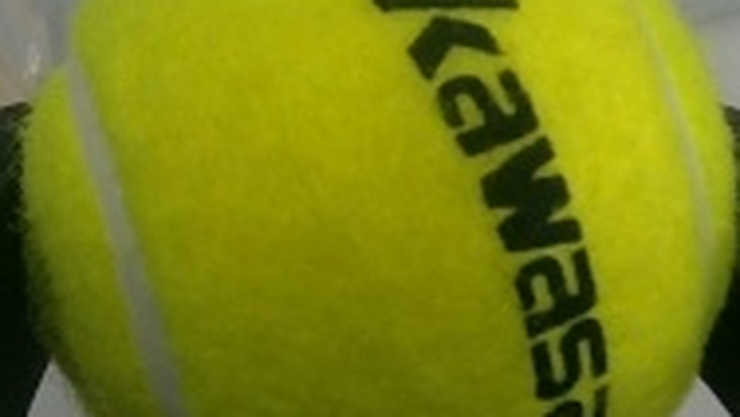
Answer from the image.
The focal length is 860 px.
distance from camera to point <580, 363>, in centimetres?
I'd say 6.7 cm.
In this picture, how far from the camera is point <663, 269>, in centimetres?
Roughly 7.0 cm from the viewpoint.
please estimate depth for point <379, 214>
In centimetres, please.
About 6.1 cm.
